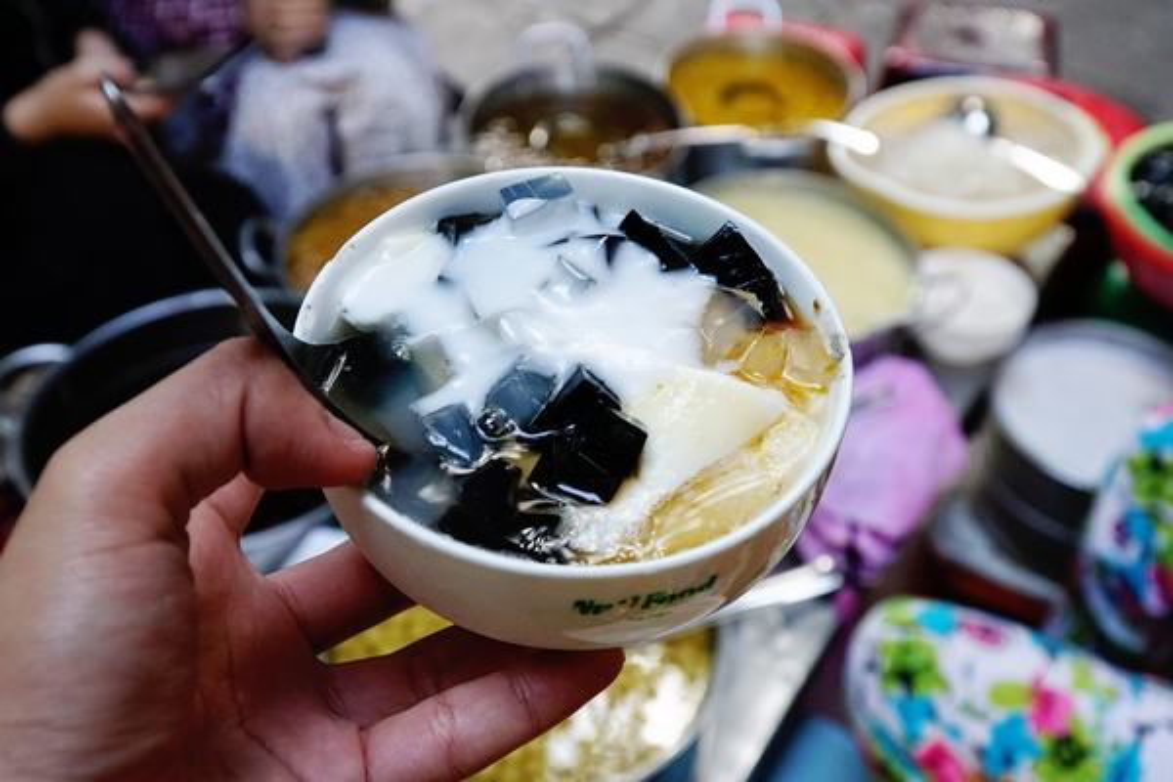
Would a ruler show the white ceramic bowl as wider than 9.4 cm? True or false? True.
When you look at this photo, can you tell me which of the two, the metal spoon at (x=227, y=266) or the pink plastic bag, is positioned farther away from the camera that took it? The pink plastic bag.
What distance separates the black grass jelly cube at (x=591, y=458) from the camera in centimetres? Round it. 25 cm.
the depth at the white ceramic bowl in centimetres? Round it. 24 cm.
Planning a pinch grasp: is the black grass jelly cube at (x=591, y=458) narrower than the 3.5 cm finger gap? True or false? True.
